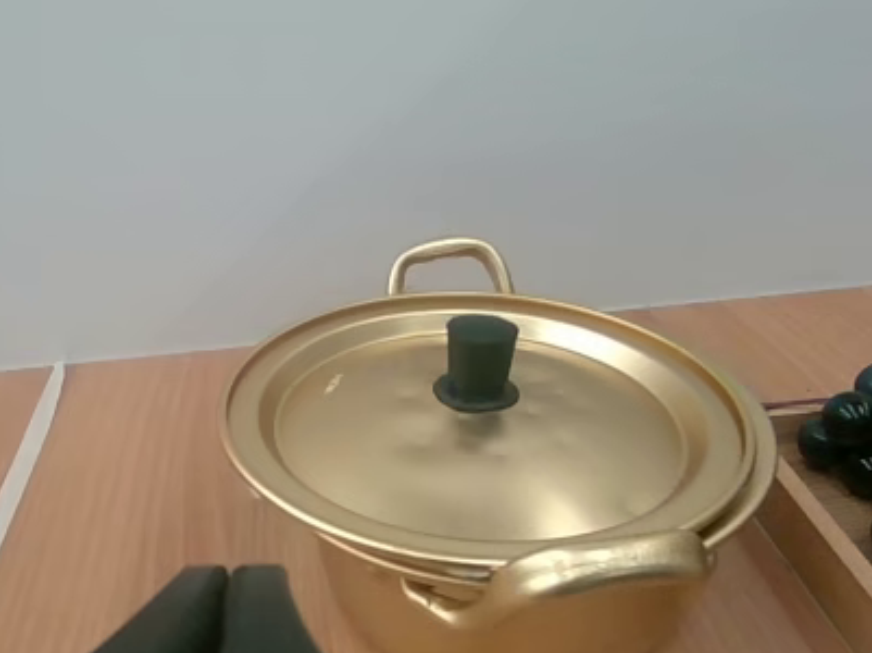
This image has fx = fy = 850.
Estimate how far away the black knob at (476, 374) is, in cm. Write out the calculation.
Actual span ≈ 3.1 cm
Opposite edges: (476, 316), (476, 412)
Span in the image = 412 - 316 = 96 px
Depth = focal length · actual span / span in the image = 850 · 3.1 / 96 = 27.4 cm
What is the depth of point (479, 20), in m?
0.410
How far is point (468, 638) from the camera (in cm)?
24.6
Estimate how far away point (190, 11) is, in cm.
39.9
